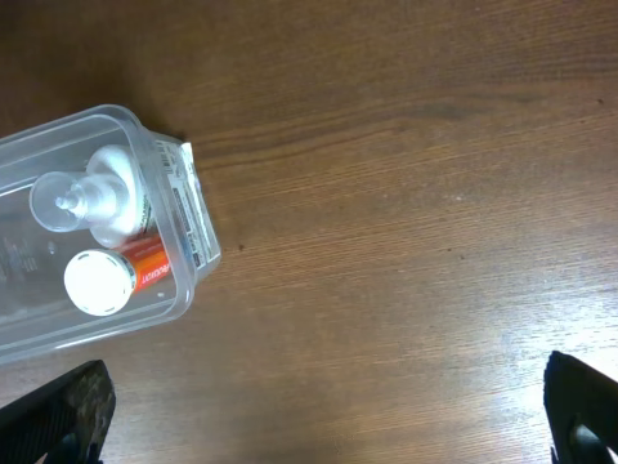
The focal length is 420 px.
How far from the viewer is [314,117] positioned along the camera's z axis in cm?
32.4

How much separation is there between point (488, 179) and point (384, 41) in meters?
0.130

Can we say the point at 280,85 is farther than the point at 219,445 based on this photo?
No

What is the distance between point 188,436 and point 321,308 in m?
0.174

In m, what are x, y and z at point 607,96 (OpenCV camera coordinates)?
(0.215, -0.098, 0.297)

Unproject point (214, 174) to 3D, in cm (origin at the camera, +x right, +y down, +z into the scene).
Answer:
(-7.7, -4.7, 34.0)

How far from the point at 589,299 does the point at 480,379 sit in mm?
104

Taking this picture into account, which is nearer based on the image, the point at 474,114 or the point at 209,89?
the point at 474,114

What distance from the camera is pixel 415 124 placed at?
31.5cm

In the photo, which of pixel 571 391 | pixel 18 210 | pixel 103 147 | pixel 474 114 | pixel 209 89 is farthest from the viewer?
pixel 18 210

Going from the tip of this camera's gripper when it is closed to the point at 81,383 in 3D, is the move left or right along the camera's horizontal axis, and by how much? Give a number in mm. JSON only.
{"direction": "left", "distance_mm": 45}

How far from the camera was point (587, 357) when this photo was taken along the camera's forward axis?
12.77 inches

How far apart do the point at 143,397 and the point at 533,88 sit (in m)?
0.412

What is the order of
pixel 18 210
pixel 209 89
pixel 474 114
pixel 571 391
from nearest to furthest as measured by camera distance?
pixel 571 391 < pixel 474 114 < pixel 209 89 < pixel 18 210

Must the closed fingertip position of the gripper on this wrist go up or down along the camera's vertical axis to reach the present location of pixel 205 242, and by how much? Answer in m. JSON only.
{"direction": "up", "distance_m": 0.027}

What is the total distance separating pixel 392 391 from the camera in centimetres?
34.8

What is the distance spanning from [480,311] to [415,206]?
0.323 ft

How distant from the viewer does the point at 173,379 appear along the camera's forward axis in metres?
0.372

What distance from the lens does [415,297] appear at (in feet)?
1.097

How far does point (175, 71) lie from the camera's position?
1.090 feet

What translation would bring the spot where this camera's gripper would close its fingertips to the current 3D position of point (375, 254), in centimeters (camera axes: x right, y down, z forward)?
(5.3, -1.7, 23.8)

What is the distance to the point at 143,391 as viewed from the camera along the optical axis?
0.377 meters

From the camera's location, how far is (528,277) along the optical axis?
1.054 feet

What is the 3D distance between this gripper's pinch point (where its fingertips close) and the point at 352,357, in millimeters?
265

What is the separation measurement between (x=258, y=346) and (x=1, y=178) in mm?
255

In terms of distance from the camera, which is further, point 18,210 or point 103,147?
point 18,210

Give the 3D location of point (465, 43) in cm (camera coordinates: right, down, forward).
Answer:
(11.5, -13.8, 30.3)
